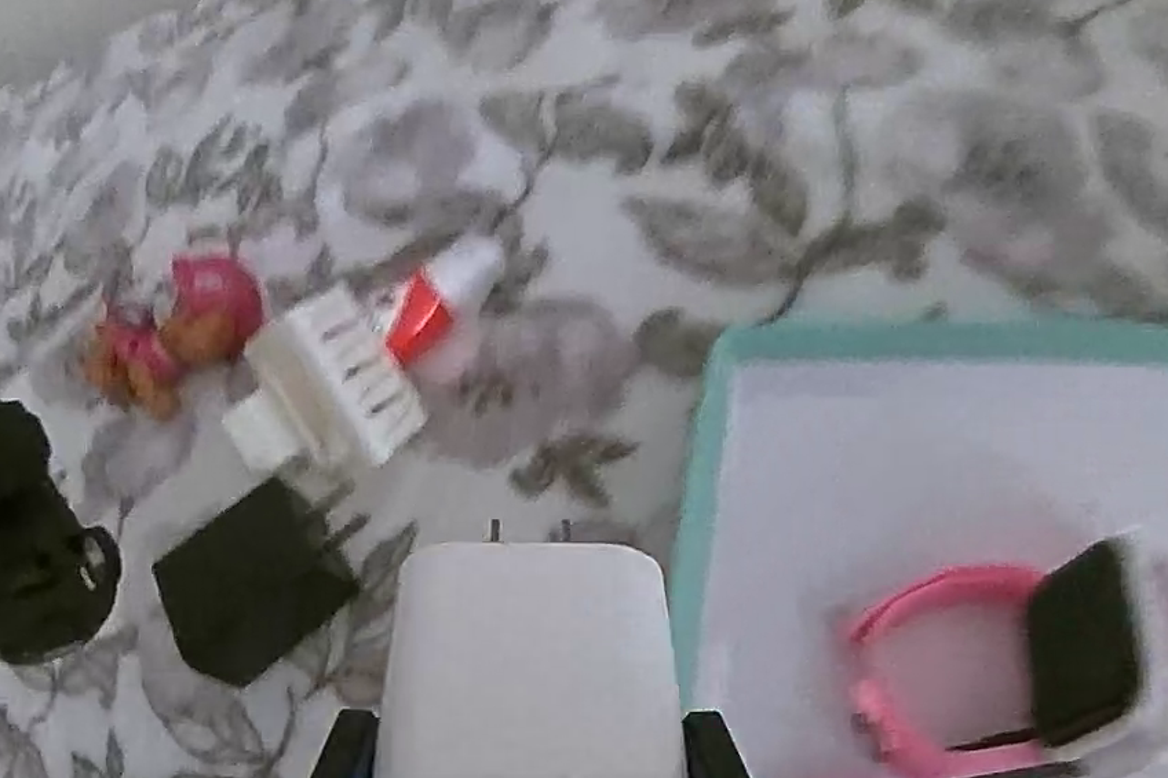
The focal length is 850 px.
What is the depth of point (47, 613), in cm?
14.2
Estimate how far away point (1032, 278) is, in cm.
19.9
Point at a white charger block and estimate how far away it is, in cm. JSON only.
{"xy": [530, 697], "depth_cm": 10.9}
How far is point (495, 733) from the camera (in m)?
0.107
